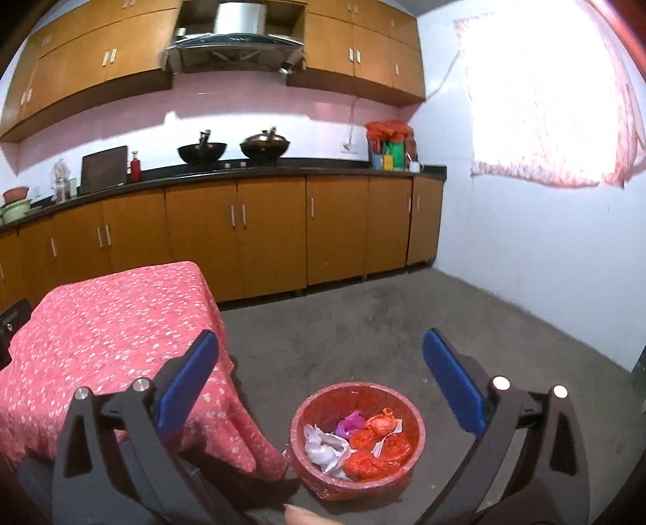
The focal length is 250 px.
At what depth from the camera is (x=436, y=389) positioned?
2.664 feet

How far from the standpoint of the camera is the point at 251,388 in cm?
85.0

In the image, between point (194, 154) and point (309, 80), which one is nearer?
point (194, 154)

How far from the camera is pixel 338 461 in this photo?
410 millimetres

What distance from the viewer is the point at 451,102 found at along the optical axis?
1.49 metres

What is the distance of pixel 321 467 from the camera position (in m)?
0.42

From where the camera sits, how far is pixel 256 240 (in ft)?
4.34

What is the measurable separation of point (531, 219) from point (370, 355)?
4.388ft

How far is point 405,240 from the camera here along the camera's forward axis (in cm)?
177.8

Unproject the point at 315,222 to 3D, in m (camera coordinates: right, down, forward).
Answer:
(-0.036, -0.240, 1.437)

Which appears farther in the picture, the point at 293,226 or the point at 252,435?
the point at 293,226

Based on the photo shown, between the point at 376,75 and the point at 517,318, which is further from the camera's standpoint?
the point at 376,75

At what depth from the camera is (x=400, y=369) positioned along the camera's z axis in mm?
947

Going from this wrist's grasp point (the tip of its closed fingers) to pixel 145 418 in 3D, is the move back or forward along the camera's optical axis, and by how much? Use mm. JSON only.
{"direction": "back", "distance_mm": 79}

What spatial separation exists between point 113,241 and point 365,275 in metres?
1.65

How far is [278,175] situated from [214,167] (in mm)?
471

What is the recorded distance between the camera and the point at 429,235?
73.92 inches

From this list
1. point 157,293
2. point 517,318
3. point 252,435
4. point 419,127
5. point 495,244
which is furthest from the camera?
point 419,127

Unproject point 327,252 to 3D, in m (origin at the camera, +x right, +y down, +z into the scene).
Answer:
(0.037, -0.070, 1.536)

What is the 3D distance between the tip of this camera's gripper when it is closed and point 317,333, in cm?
112.3

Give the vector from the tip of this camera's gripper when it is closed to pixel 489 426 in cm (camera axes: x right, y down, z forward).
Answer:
(5.0, 1.3, -8.0)

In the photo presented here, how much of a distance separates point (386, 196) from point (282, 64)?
1280 mm

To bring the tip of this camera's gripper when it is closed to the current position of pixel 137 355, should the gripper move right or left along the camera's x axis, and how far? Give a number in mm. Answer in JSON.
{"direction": "left", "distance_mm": 286}

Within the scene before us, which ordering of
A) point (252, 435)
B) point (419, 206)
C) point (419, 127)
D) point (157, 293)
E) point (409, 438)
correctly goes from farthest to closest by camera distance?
point (419, 127) → point (419, 206) → point (157, 293) → point (409, 438) → point (252, 435)

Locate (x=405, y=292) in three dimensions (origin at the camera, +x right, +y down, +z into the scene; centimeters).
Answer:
(57.0, 19.5, 161.6)

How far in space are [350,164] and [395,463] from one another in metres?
2.08

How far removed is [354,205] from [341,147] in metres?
0.76
